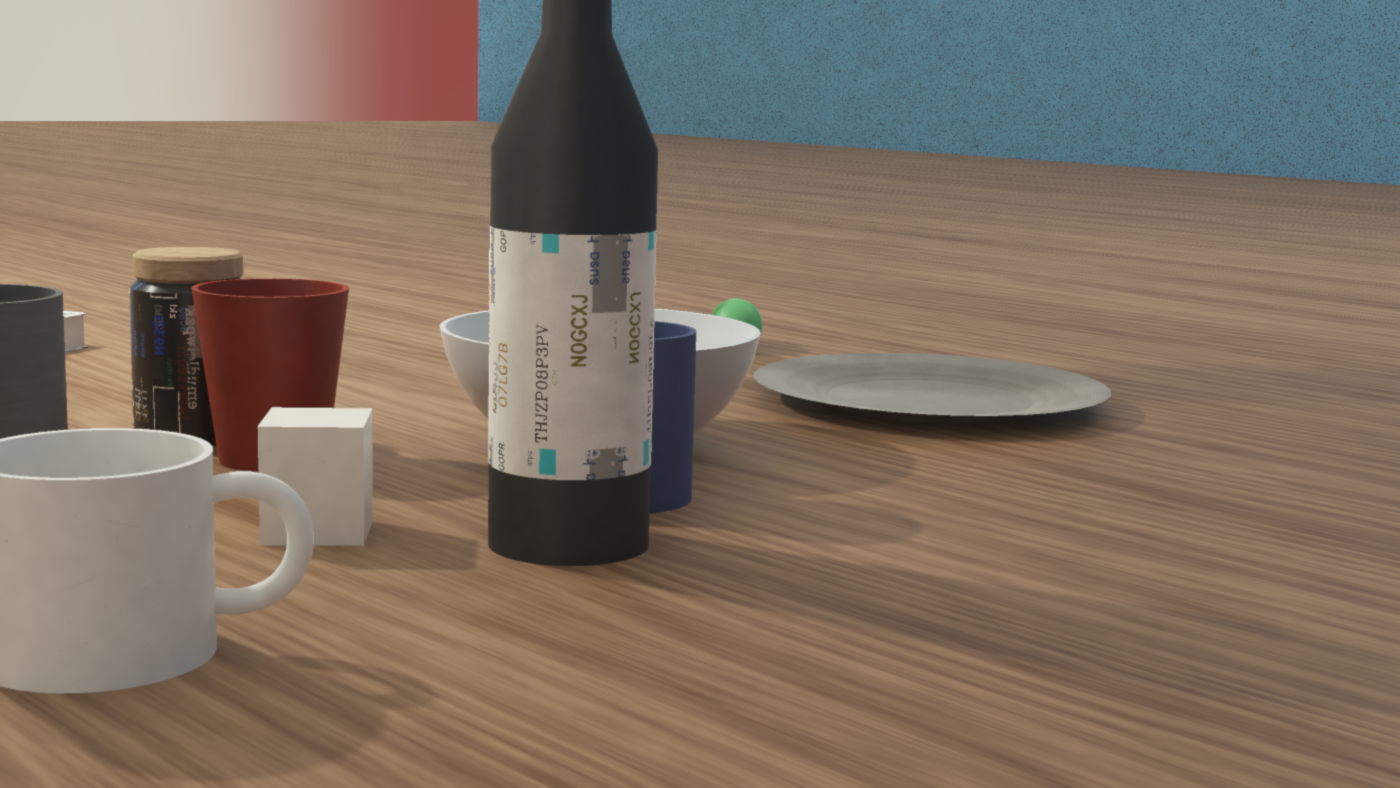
Input: How far does the plate at (932, 387) lie from the point of view of this shot?
Output: 126.0cm.
Input: Is the mug at (122, 557) nearer to the camera than the cup at (267, 353), or the other way round?
Output: The mug.
Input: How far away from the viewer does the block at (319, 471) sit?
Output: 81.6cm.
Input: Judging from the image, how far is point (895, 335) from the mug at (122, 557)?
Output: 99.0cm.
Input: Tell me the distance from the viewpoint to point (260, 449).
Output: 81.1cm.
Input: If you measured straight from the cup at (267, 353) to point (260, 449) with a ruler, what would you get?
Output: 14.3cm.
Input: Which of point (895, 12) or point (1291, 189) is the shorter distance from the camera?
Output: Point (1291, 189).
